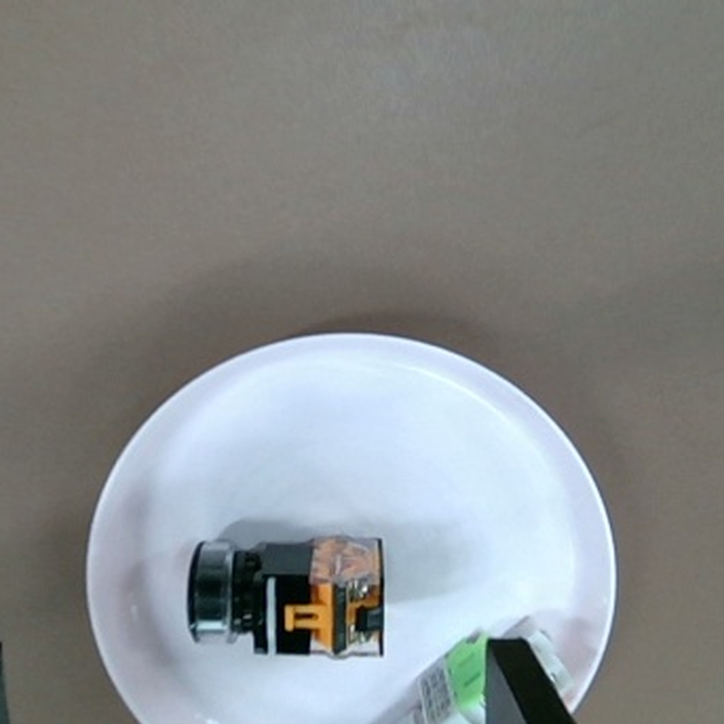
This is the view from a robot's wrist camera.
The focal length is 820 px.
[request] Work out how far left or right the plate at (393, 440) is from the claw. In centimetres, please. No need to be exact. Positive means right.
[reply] 5
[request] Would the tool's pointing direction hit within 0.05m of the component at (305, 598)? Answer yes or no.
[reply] Yes
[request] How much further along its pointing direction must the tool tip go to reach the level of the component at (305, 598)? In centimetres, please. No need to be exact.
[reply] 10
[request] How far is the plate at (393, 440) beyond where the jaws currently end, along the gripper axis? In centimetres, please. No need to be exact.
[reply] 13
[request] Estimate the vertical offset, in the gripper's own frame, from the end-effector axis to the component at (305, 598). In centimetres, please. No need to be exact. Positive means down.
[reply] 3
